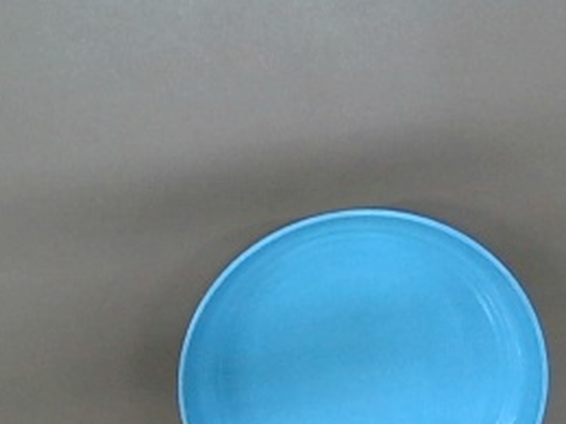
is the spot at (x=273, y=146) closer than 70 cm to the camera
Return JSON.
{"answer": true}
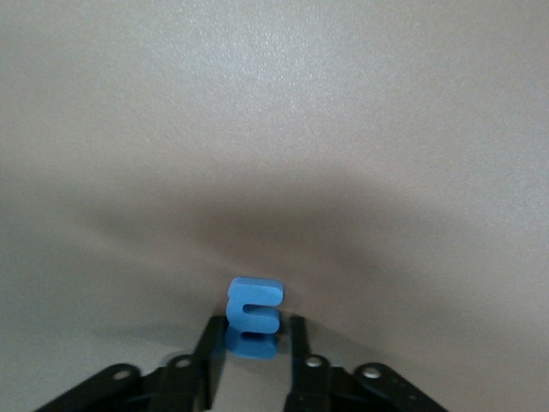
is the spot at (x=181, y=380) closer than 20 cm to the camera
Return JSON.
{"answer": true}
